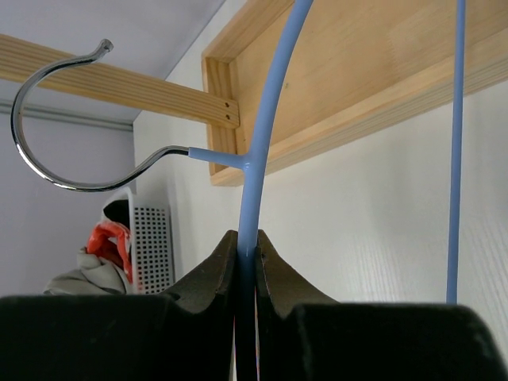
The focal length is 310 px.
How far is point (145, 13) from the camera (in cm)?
62.6
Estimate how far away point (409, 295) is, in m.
0.30
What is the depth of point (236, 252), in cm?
11.7
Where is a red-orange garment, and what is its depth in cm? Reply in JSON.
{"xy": [99, 245], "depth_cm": 62.1}
